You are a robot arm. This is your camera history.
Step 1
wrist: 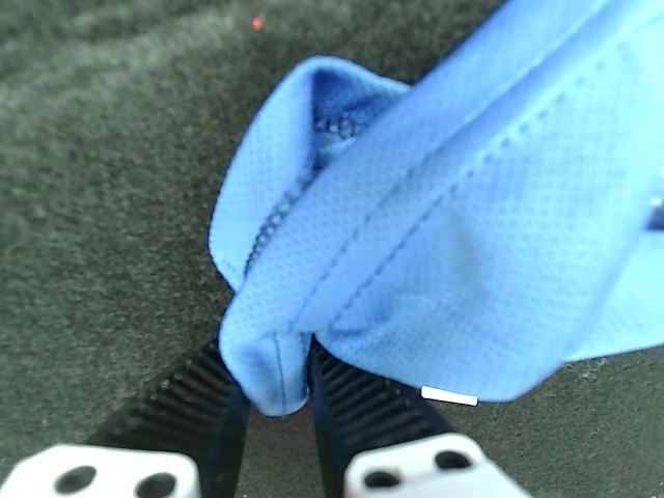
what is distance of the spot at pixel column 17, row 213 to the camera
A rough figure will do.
0.10 metres
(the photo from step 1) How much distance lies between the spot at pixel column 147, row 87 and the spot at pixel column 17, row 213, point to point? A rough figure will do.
0.04 metres
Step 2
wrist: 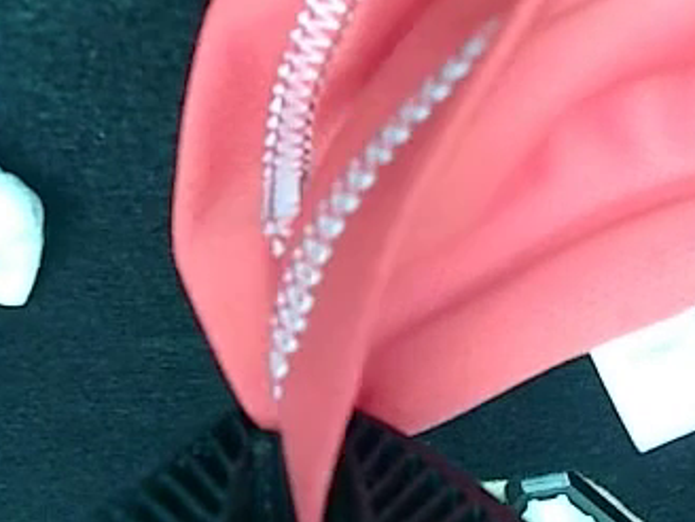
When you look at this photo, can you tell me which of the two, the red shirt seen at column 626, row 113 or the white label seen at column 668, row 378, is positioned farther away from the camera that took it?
The white label
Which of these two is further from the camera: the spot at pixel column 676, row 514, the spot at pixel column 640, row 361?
The spot at pixel column 676, row 514
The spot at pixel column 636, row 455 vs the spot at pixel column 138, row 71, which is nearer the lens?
The spot at pixel column 138, row 71
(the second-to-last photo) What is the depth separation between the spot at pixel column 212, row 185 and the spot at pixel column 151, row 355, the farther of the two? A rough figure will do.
0.03 metres
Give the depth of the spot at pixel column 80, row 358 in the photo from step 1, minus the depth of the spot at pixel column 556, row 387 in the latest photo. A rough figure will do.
-0.10 metres
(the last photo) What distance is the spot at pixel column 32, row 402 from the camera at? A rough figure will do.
0.21 metres
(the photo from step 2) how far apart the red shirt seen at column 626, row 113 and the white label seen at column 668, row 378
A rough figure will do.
0.10 metres
